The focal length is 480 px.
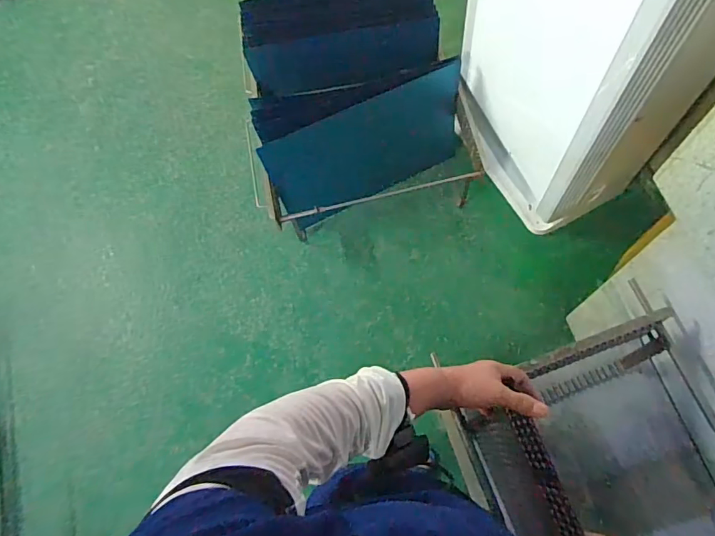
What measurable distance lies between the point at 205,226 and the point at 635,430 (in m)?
1.470

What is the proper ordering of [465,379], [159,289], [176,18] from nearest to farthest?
[465,379] → [159,289] → [176,18]

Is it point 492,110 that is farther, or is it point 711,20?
point 492,110

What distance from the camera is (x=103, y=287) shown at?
175.6 cm

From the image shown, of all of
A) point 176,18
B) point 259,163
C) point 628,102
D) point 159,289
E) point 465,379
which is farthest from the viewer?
point 176,18

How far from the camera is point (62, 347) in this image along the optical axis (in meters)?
1.700

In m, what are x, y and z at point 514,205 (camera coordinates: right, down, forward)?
(0.549, -0.217, 1.623)

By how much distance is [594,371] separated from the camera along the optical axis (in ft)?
3.147

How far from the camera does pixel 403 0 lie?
61.24 inches

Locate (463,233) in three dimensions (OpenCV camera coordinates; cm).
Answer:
(37.8, -12.0, 165.9)

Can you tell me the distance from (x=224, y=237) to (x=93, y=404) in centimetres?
68.4

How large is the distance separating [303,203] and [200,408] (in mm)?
743

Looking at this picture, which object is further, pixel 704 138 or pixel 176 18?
pixel 176 18

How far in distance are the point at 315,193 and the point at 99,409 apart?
99.7 centimetres

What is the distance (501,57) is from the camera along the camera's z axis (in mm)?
1367

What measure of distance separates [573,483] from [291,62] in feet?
4.787

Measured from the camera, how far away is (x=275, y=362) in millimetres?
1569

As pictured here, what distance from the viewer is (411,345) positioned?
154.2cm

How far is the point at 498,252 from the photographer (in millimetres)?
1636

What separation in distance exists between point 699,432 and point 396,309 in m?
0.895

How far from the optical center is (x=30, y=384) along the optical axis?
1653mm

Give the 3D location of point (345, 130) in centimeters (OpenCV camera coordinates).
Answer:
(-3.5, -46.5, 162.6)

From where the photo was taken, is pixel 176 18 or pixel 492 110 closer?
pixel 492 110
